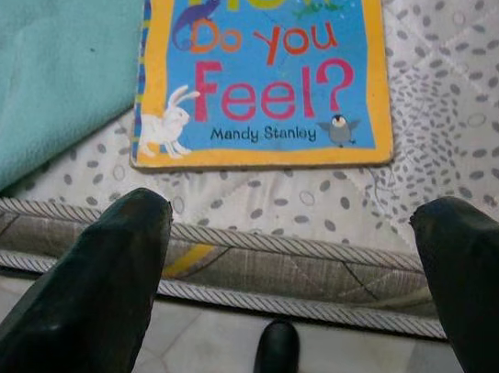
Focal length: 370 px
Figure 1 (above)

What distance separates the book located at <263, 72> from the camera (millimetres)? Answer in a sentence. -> From where the picture was taken, the book located at <263, 72> is about 272 millimetres away.
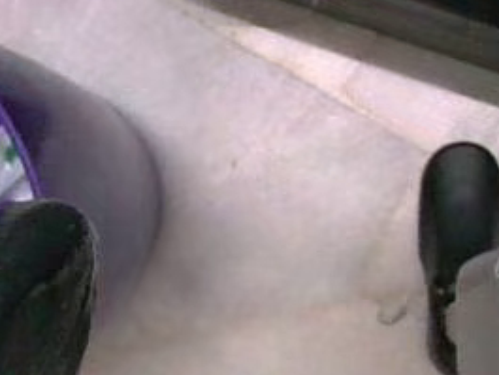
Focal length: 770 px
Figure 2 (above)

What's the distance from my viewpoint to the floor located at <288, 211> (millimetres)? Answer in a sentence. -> The distance between the lens and the floor located at <288, 211> is 644 millimetres.
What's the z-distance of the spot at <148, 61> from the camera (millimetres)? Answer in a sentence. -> The camera is separated from the spot at <148, 61> by 652 millimetres.
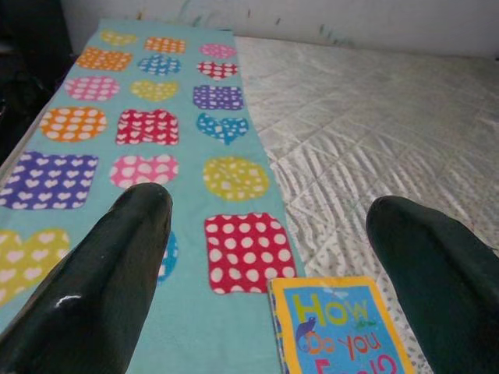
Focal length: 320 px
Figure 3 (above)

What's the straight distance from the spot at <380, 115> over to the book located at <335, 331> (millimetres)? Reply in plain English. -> Straight-line distance, the spot at <380, 115> to the book located at <335, 331>: 712 millimetres.
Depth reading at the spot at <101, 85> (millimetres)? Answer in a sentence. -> The camera is separated from the spot at <101, 85> by 824 millimetres.
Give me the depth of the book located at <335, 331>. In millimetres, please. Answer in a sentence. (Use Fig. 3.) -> The range from the camera to the book located at <335, 331> is 426 millimetres.
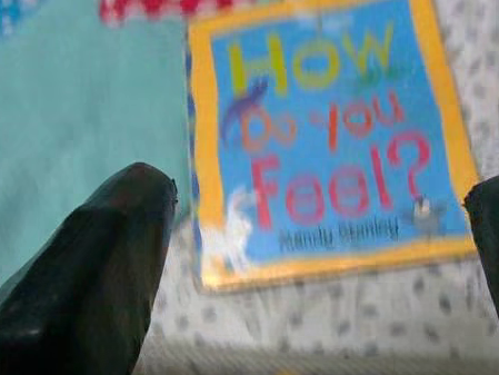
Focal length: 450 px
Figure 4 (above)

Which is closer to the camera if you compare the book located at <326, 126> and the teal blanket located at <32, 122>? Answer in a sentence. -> Between the book located at <326, 126> and the teal blanket located at <32, 122>, the one closer to the camera is the book.
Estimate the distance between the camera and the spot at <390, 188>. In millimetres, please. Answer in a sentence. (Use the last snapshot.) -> By my estimate, the spot at <390, 188> is 259 millimetres from the camera.
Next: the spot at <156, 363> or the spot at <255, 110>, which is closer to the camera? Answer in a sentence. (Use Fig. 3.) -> Of the two, the spot at <156, 363> and the spot at <255, 110>, the one nearest the camera is the spot at <156, 363>.
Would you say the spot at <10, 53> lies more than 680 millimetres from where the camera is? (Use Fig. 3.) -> Yes.
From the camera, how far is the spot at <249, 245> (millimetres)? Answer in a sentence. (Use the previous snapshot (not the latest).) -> The distance from the camera to the spot at <249, 245> is 516 millimetres.
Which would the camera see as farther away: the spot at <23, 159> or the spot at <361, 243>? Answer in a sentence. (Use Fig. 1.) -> Out of the spot at <23, 159> and the spot at <361, 243>, the one further from the camera is the spot at <23, 159>.
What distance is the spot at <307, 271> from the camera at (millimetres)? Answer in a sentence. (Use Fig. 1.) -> The spot at <307, 271> is at a depth of 251 millimetres.
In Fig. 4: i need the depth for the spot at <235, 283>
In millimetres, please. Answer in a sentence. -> Looking through the camera, the spot at <235, 283> is about 274 millimetres away.
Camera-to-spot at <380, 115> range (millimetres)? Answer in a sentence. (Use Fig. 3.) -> The estimated depth of the spot at <380, 115> from the camera is 937 millimetres.
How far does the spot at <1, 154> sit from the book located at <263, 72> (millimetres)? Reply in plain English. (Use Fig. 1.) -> Straight-line distance, the book located at <263, 72> to the spot at <1, 154>: 205 millimetres.
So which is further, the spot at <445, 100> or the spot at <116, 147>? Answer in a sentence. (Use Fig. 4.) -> When the spot at <445, 100> and the spot at <116, 147> are compared by camera distance, the farther is the spot at <116, 147>.
